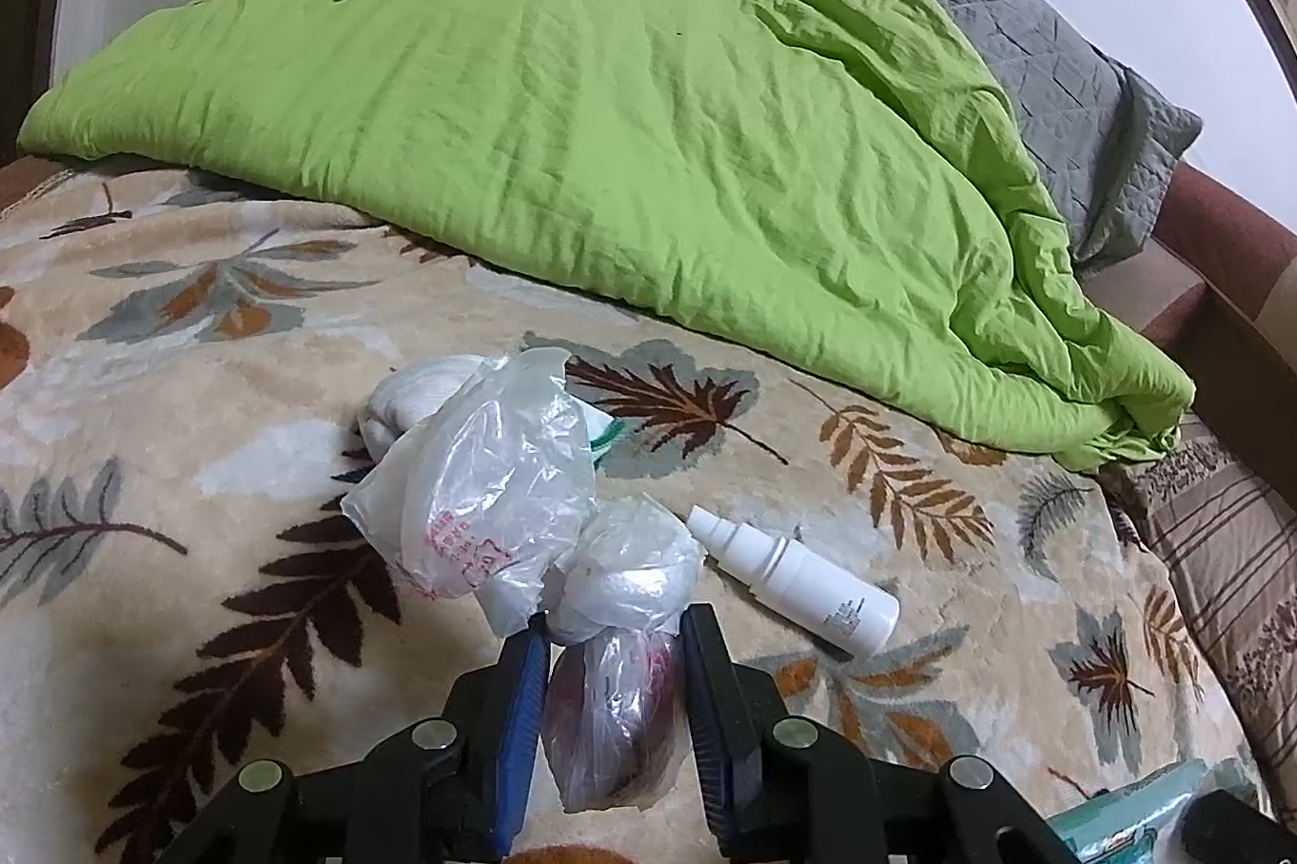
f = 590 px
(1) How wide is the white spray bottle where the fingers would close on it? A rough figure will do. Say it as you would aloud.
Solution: three centimetres
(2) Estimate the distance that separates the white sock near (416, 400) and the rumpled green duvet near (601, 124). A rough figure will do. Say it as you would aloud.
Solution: thirty centimetres
